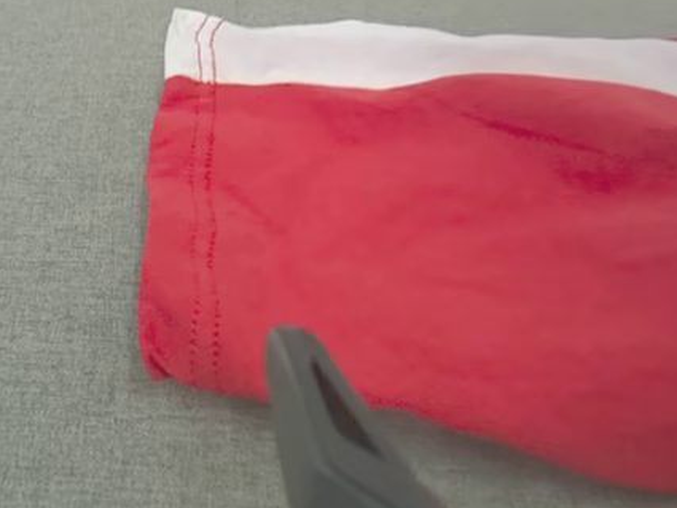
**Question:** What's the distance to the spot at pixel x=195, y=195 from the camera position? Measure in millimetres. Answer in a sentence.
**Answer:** Measured from the camera, the spot at pixel x=195, y=195 is 222 millimetres away.

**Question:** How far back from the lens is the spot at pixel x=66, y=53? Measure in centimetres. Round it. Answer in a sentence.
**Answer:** The z-distance from the camera to the spot at pixel x=66, y=53 is 30 centimetres.

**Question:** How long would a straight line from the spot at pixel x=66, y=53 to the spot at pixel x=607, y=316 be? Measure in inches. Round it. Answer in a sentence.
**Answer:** A string stretched from the spot at pixel x=66, y=53 to the spot at pixel x=607, y=316 would measure 8 inches.

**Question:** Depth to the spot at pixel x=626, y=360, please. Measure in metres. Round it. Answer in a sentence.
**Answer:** The spot at pixel x=626, y=360 has a depth from the camera of 0.20 metres.

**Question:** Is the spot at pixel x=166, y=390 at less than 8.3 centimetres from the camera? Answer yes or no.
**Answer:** No.

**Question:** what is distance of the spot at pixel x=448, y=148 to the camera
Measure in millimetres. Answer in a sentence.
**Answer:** In this image, the depth of the spot at pixel x=448, y=148 is roughly 252 millimetres.

